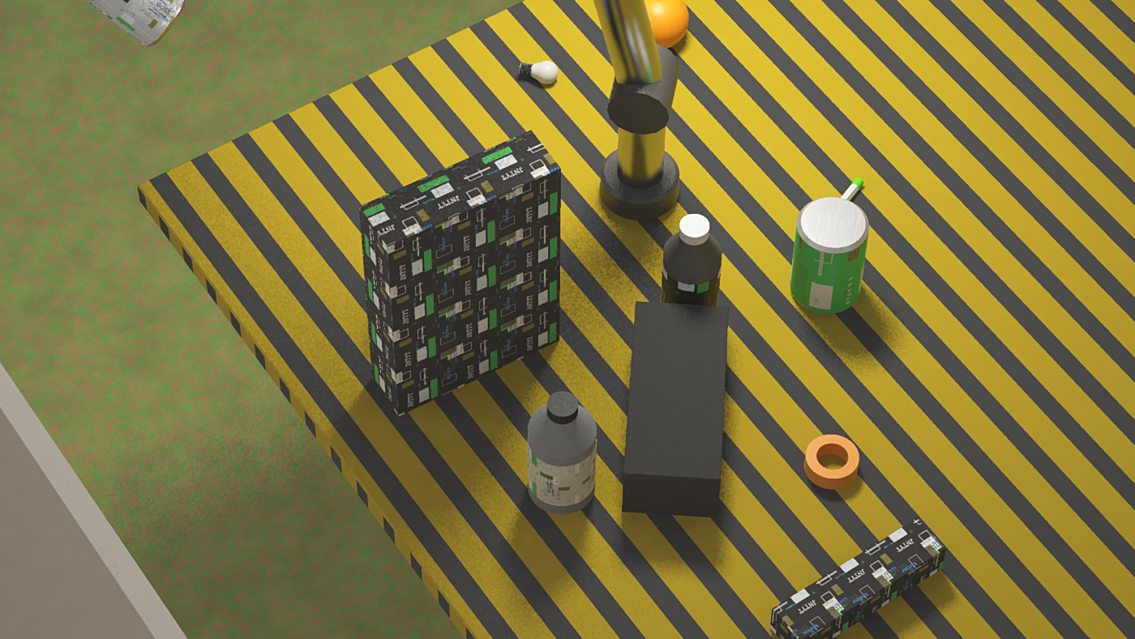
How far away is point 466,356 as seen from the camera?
2948 mm

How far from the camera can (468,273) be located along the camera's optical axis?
2.844 metres

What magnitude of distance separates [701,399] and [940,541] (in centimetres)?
27.4

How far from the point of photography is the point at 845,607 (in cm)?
278.7

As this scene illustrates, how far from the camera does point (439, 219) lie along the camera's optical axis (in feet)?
9.054

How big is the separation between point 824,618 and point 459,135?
0.731 metres

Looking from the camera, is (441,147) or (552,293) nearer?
(552,293)

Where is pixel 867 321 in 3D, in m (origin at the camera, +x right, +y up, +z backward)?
(0.312, -0.002, -3.039)

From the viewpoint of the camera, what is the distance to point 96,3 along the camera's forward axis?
9.885ft

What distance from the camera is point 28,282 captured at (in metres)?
4.066

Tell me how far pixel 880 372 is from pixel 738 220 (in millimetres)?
243

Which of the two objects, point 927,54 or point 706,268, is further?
point 927,54

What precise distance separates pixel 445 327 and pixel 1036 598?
0.636 metres

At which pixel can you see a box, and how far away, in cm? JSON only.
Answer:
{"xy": [860, 585], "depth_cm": 280.2}

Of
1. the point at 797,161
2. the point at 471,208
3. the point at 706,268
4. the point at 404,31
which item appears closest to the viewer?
the point at 471,208

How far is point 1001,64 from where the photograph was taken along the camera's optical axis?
3257 millimetres

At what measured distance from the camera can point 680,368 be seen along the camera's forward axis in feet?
9.566

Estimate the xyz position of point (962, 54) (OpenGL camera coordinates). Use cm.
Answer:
(44.2, 29.6, -326.6)
